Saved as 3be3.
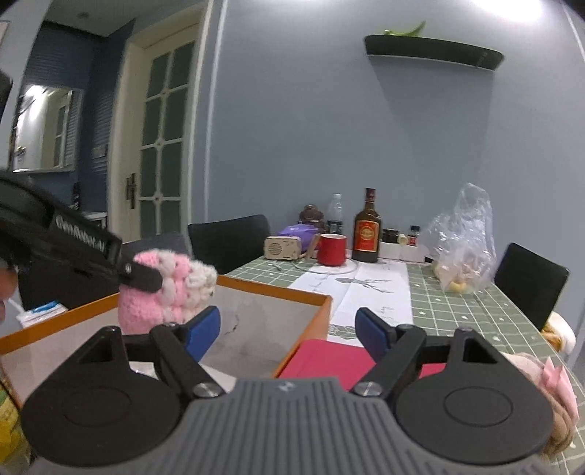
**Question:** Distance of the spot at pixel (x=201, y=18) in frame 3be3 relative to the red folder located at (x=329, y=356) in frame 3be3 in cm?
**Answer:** ~175.3 cm.

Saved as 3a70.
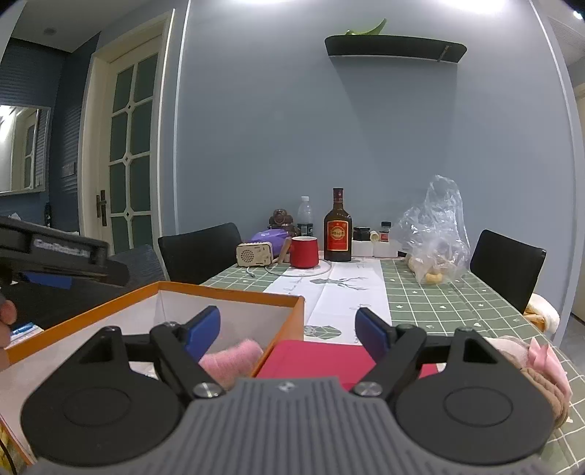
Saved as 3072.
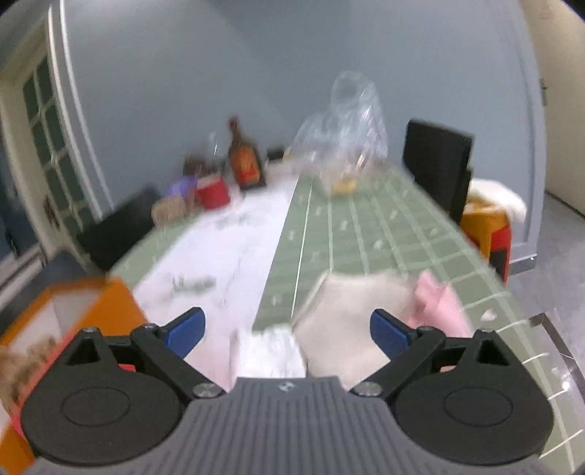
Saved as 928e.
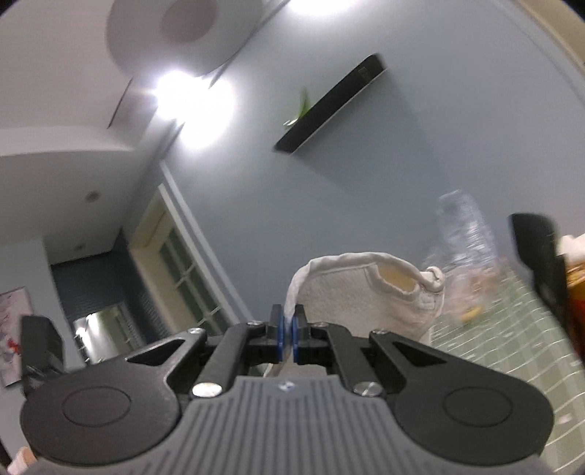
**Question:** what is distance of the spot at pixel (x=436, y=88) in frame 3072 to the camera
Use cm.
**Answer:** ~78.1 cm.

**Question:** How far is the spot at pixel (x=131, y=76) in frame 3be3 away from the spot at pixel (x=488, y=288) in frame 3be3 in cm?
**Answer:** ~231.8 cm.

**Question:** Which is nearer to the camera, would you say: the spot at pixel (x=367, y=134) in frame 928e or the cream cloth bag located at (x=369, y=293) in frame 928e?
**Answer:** The cream cloth bag located at (x=369, y=293) in frame 928e.

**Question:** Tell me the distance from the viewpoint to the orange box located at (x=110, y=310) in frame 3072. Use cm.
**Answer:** ~24.3 cm.

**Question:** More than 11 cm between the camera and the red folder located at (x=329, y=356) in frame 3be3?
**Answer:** Yes.

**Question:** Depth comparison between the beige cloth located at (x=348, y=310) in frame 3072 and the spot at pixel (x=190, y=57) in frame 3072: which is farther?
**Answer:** The spot at pixel (x=190, y=57) in frame 3072.

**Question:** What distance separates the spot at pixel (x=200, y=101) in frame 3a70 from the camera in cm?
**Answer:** ~112.5 cm.

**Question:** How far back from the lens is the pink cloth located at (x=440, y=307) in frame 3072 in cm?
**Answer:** ~19.8 cm.

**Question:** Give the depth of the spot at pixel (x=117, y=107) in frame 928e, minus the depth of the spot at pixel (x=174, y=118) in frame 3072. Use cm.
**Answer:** 45.0 cm.

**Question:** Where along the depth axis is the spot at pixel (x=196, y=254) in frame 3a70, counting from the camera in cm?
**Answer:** ~78.8 cm.

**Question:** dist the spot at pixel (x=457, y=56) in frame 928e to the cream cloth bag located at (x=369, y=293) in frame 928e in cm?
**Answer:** ~114.9 cm.

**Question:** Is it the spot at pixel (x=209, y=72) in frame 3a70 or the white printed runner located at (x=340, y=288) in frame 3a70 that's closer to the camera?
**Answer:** The white printed runner located at (x=340, y=288) in frame 3a70.

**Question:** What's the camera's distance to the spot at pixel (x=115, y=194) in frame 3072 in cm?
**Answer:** ~111.3 cm.

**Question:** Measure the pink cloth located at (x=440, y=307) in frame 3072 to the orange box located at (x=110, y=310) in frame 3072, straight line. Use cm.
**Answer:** ~32.2 cm.

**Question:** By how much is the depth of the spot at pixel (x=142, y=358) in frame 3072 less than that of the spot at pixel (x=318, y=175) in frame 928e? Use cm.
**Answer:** 106.9 cm.

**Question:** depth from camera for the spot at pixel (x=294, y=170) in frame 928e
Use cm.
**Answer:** ~119.6 cm.

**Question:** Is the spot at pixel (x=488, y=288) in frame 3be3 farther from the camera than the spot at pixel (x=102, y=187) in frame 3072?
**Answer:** No.

